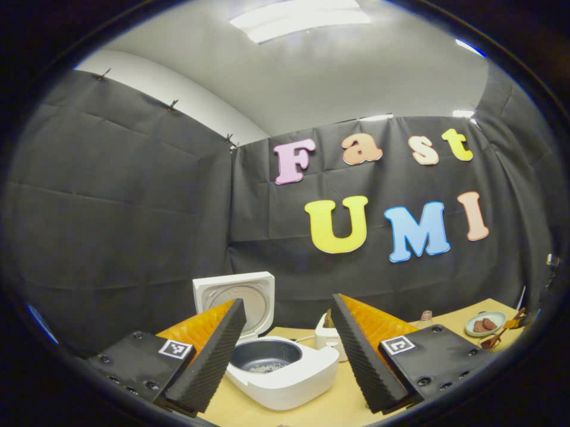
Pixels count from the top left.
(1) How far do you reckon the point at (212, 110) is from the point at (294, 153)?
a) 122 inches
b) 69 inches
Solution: b)
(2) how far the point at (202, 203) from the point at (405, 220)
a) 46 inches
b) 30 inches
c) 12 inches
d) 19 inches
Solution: a)
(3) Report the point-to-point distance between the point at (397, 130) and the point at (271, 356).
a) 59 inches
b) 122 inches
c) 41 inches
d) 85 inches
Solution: a)
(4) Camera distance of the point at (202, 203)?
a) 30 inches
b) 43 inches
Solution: b)
